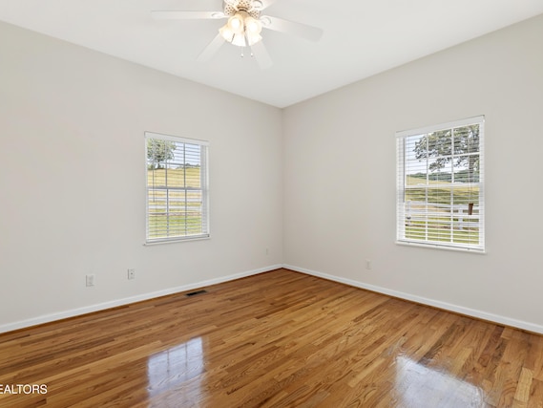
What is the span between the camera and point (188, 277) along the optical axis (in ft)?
13.1

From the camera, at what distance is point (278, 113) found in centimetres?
521

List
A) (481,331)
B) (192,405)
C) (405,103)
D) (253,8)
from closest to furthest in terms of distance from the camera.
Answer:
(192,405), (253,8), (481,331), (405,103)

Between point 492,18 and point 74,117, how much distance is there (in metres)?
4.34

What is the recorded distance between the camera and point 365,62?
3.52 metres

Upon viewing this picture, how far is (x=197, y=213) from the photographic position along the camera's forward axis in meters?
4.12

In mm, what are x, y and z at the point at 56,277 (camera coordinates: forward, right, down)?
(2939, -2274, 777)

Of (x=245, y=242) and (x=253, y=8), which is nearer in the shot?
(x=253, y=8)

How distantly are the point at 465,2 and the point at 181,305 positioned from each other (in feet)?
13.7

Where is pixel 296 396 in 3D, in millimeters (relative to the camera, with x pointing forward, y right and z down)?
(1844, 160, 1252)

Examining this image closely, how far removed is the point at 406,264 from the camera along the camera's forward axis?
3632mm

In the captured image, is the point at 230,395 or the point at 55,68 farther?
the point at 55,68

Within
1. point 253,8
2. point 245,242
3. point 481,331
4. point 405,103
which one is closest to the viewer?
point 253,8

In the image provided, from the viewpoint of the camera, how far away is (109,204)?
329cm

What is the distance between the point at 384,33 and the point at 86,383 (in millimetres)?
3990

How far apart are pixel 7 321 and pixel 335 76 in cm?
466

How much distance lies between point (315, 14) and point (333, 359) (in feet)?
9.93

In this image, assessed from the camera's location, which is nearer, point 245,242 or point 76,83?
point 76,83

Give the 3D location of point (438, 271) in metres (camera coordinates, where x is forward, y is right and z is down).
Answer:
(3.35, 1.96, 0.80)

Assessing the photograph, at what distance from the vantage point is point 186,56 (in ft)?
11.0

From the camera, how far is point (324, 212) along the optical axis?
4572 millimetres

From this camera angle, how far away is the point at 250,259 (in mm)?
4771

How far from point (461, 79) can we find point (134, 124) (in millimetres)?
3824
